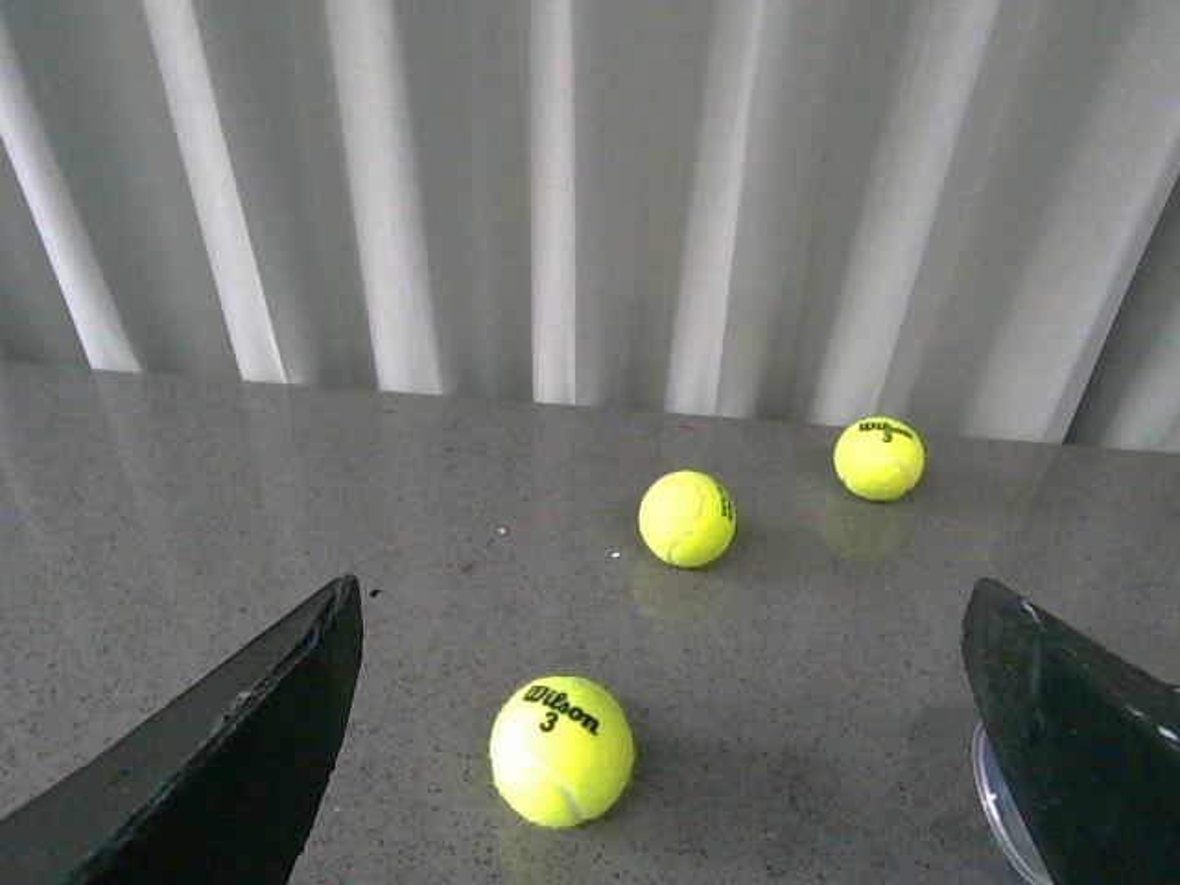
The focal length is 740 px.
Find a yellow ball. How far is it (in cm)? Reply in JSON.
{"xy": [686, 507], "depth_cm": 49.0}
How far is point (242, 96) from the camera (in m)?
0.597
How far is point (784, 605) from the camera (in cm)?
49.4
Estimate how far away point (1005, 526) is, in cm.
59.0
